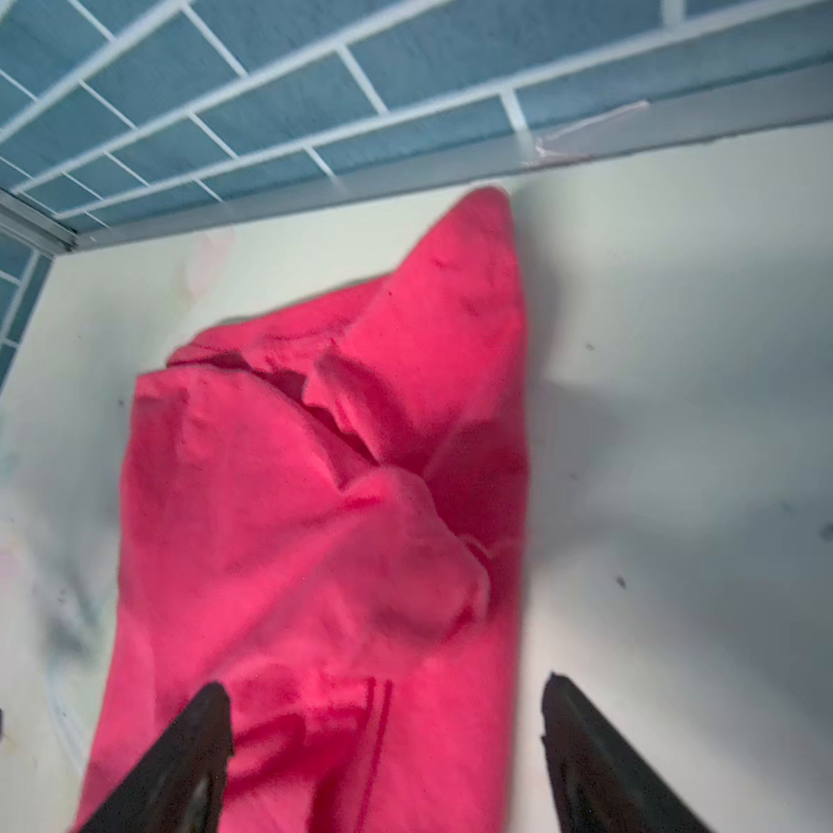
Is the cloth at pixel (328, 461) rightward of where the gripper currently is?
no
Tell me how much farther the gripper must advance to line up with the cloth.
3.5in
